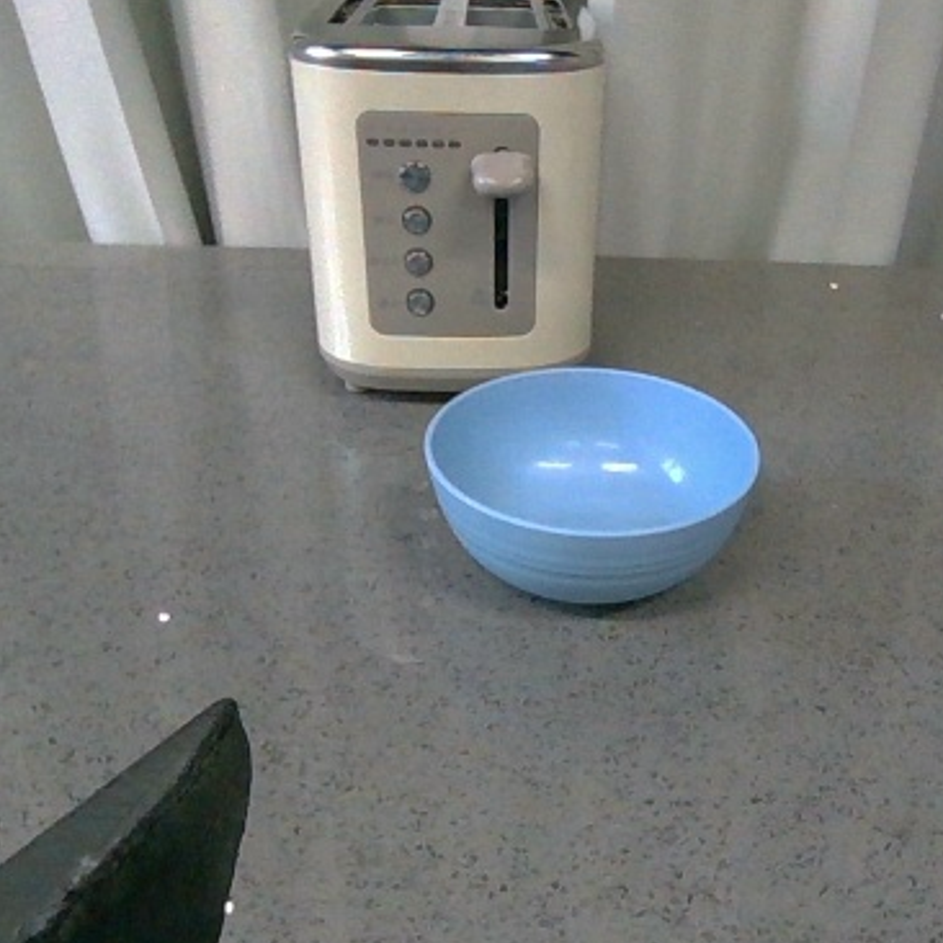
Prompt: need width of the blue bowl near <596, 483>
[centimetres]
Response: 12.6 cm

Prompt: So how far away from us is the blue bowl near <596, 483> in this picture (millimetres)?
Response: 478 mm

